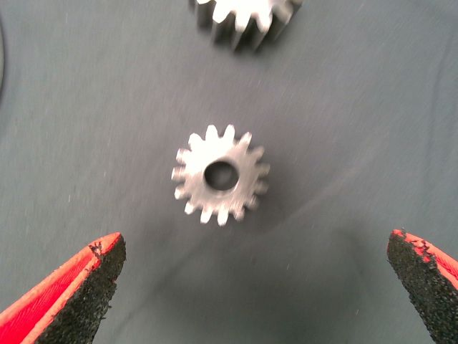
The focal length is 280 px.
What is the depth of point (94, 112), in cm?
12.5
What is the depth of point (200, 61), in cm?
12.8
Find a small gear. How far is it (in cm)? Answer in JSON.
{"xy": [215, 150], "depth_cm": 11.4}
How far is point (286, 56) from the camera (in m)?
0.132
